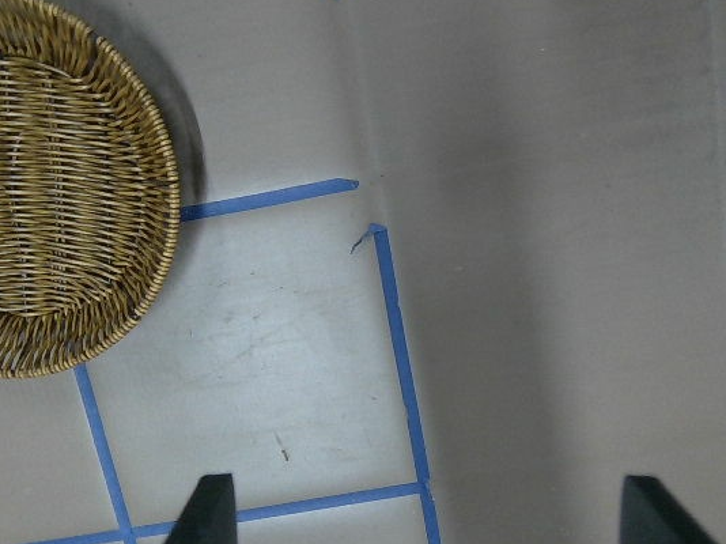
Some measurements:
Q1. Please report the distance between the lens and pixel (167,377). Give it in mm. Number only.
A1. 474

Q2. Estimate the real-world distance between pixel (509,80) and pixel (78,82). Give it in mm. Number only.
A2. 287

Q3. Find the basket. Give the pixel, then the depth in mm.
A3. (48,177), 441 mm

